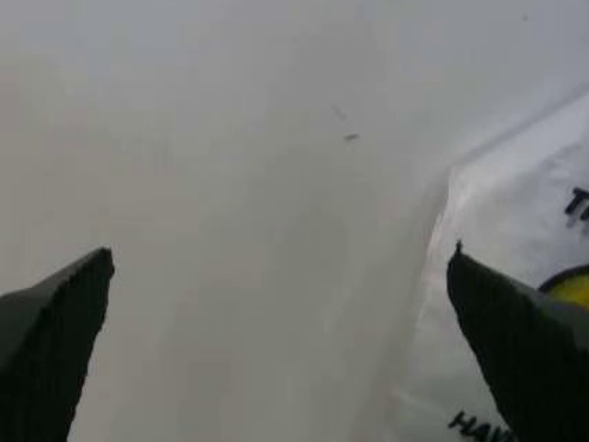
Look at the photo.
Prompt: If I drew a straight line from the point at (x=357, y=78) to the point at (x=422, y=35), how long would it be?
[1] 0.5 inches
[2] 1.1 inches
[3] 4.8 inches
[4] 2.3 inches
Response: [4] 2.3 inches

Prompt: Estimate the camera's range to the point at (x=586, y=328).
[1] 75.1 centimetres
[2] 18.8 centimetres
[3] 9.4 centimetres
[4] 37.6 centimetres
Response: [3] 9.4 centimetres

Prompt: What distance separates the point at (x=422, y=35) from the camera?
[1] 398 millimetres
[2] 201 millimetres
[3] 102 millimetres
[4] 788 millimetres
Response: [1] 398 millimetres

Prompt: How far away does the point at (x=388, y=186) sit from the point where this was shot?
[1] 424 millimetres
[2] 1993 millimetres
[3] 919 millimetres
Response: [1] 424 millimetres

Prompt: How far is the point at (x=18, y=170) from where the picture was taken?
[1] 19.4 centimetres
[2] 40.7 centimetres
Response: [2] 40.7 centimetres

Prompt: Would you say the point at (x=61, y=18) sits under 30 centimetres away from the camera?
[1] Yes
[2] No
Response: [2] No

